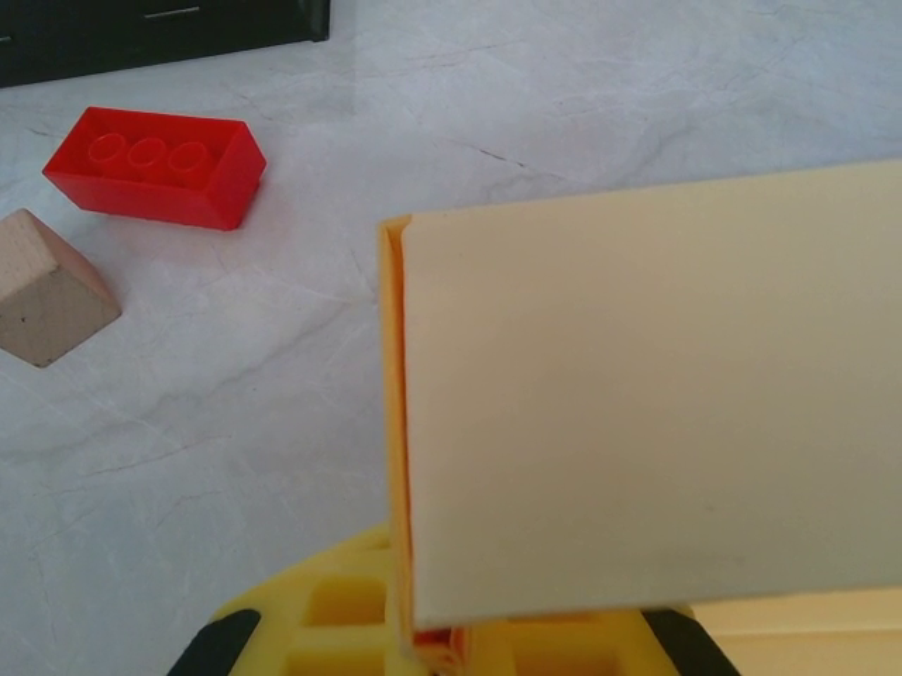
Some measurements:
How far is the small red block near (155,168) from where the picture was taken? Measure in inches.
Depth: 7.1 in.
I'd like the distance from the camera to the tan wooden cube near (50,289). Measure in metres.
It's roughly 0.159 m from the lens.
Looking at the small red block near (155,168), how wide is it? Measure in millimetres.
About 35 mm.
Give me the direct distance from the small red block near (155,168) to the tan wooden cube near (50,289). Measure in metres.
About 0.051 m apart.
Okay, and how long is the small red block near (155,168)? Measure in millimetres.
It's about 69 mm long.
